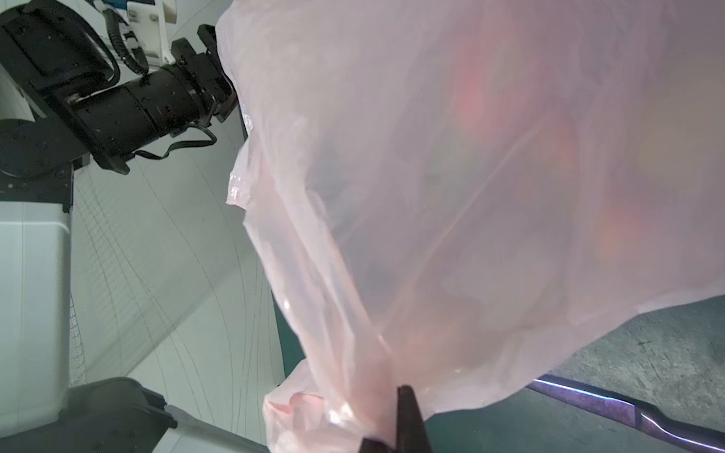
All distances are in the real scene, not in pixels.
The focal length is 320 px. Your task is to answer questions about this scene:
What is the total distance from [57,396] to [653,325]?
0.48m

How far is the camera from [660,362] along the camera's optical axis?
0.22m

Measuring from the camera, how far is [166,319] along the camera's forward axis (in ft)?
2.13

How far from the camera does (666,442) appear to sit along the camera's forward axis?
22.7 cm

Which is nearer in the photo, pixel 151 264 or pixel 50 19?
pixel 50 19

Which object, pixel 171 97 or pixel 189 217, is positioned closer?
pixel 171 97

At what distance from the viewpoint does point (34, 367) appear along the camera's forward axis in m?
0.29

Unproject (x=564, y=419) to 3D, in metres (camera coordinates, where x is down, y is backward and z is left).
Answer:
(0.170, -0.288, -0.190)

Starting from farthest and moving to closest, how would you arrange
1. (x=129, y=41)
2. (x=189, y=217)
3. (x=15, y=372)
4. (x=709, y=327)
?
(x=189, y=217) > (x=129, y=41) > (x=15, y=372) > (x=709, y=327)

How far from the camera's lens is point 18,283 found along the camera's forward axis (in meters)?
0.29

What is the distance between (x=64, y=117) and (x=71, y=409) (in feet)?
0.77

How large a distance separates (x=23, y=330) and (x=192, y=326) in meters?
0.40

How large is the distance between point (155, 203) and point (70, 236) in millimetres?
392

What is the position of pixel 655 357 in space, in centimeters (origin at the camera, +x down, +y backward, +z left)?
(9.4, -22.7, -22.4)

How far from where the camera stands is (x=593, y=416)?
267 millimetres

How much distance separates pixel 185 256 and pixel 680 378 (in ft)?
2.48

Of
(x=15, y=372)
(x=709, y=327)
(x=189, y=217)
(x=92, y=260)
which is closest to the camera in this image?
(x=709, y=327)

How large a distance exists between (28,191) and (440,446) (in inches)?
19.74

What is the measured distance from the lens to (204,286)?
699 mm

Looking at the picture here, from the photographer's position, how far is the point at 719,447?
0.20 m

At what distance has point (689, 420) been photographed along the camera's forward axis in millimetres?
214

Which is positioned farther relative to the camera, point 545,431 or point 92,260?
point 92,260

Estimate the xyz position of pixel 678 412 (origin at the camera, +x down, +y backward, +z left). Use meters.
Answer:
(0.130, -0.219, -0.236)
